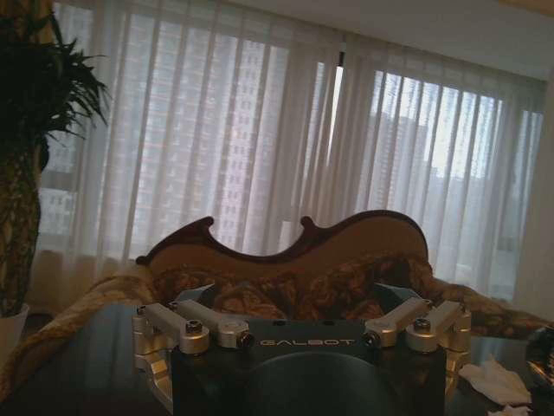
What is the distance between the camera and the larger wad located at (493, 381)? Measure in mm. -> 512 mm
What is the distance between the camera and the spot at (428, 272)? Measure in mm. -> 1802 mm
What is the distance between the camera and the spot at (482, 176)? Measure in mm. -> 2837 mm
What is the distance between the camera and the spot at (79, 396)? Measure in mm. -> 348 mm
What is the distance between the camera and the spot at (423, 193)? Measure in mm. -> 2746 mm
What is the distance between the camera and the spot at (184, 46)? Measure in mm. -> 2344 mm
